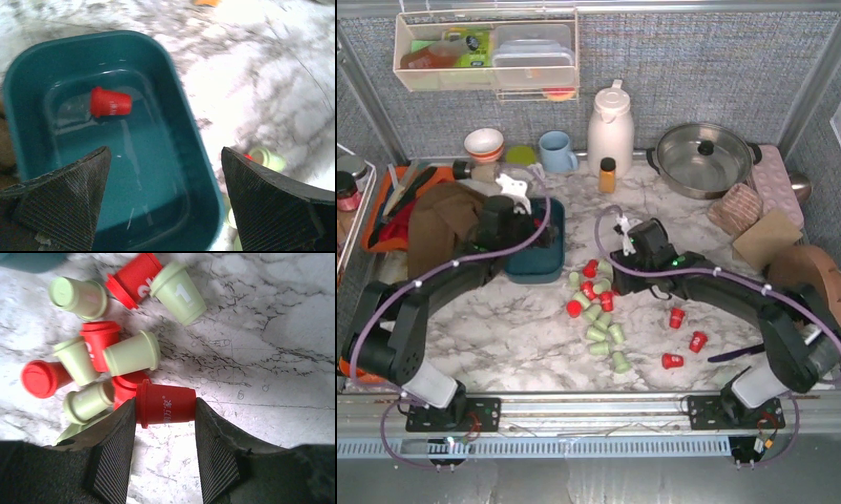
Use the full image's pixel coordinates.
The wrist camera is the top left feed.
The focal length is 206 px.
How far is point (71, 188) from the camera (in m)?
0.092
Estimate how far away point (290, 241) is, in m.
0.067
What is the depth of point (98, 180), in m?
0.124
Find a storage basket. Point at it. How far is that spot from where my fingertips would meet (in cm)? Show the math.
Where the fingertips would meet: at (158, 150), depth ≈ 15.0 cm
Storage basket: at (178, 104), depth ≈ 22.6 cm
Ahead = object depth - fingertip depth = 22.6 - 15.0 = 7.6 cm
Right of the fingertips ≈ 1.8 cm
Down from the fingertips ≈ -4.2 cm
Straight-line distance = sqrt(ahead^2 + right^2 + down^2) = sqrt(7.6^2 + 1.8^2 + (-4.2)^2) = 8.9 cm
